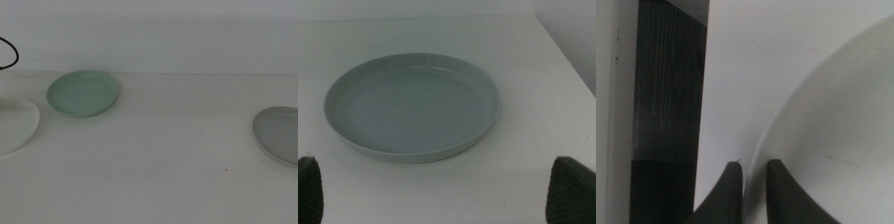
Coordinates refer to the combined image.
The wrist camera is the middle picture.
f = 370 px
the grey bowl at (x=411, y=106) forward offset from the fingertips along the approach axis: 27.3 cm
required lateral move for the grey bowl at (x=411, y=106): left
